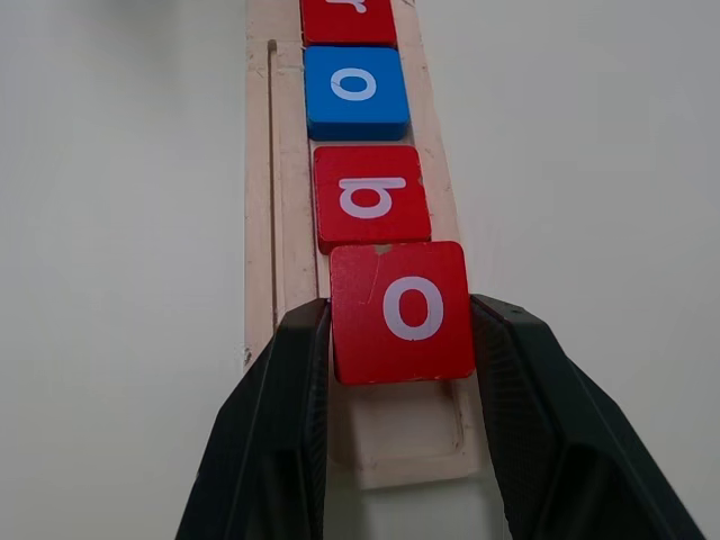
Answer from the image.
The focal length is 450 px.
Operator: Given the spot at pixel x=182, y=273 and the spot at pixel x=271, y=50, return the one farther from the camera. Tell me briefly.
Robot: The spot at pixel x=271, y=50 is further away.
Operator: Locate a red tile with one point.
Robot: x=402, y=312
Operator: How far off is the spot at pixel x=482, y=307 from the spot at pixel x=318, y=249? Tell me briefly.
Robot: Straight line: 4.8 cm.
